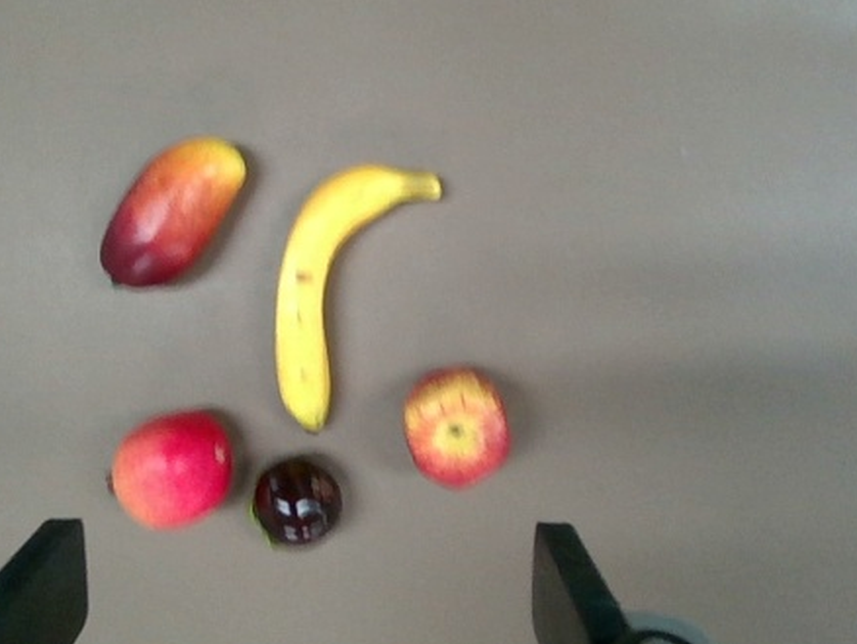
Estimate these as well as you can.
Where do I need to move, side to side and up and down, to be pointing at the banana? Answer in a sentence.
You point straight at the banana after moving 2.3 centimeters to the left and 2.6 centimeters up.
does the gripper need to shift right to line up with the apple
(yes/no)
yes
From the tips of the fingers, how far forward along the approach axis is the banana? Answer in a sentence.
Moving straight along its axis, the tool tip reaches the level of the banana after 33.8 centimeters.
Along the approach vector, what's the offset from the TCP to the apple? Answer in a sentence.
In the pointing direction, the distance still to close between the jaws and the apple is 29.8 centimeters.
